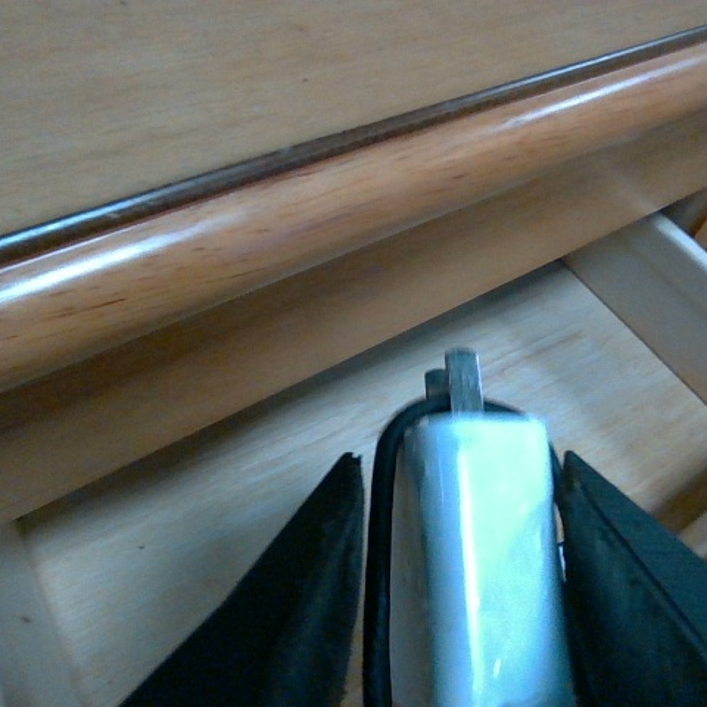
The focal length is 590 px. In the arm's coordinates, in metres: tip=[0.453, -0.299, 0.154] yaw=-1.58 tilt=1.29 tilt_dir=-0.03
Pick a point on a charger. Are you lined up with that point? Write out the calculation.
Charger: pixel (477, 576)
Where the gripper would land if lowered straight down: (447, 486)
Offset right in the picture ≈ 0.001 m
Offset up in the picture ≈ -0.021 m
Picture right, in the arm's axes = (cos(yaw), sin(yaw)) = (cos(-1.58), sin(-1.58)) = (-0.009, -1.000)
Picture up, in the arm's axes = (-sin(yaw), cos(yaw)) = (1.000, -0.009)
Move = offset right × picture right + offset up × picture up = 0.001 × (-0.009, -1.000) + (-0.021) × (1.000, -0.009) = (-0.021, -0.001) m
Target = tip + move = (0.453, -0.299) + (-0.021, -0.001) = (0.432, -0.300) m
Length of the move = √((-0.021)² + (-0.001)²) = 0.021 m
Lined up (within 0.02 m)? 0.021 ≥ 0.02, so no
